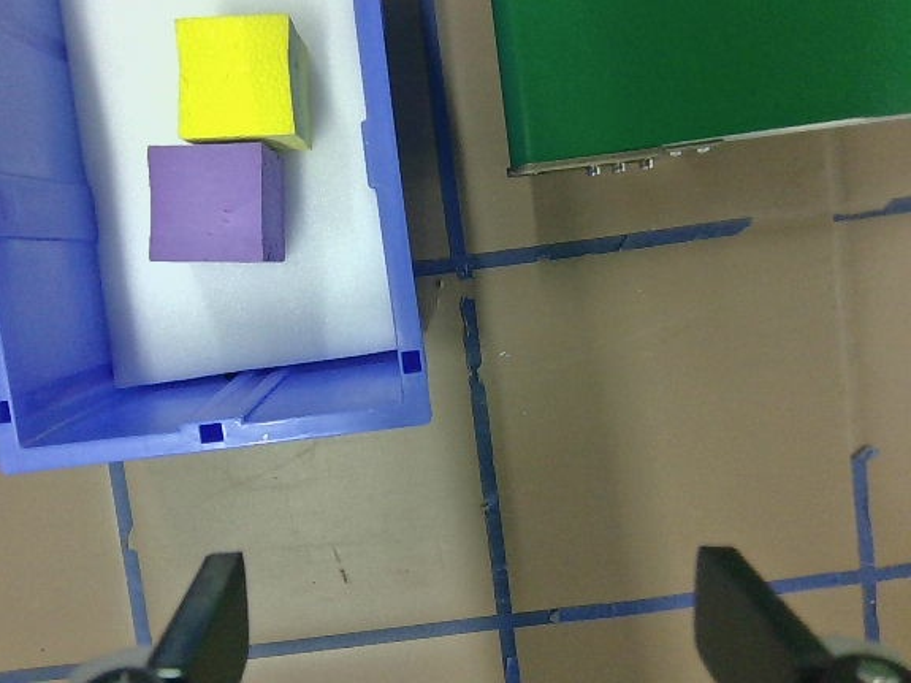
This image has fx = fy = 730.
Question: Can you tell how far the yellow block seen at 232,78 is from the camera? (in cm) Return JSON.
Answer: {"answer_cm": 36.9}

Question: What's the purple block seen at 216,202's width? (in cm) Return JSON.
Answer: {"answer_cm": 7.3}

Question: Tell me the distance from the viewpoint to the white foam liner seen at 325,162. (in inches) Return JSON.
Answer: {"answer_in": 17.1}

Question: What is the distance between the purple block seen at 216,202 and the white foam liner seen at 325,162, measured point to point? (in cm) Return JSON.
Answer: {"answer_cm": 8.5}

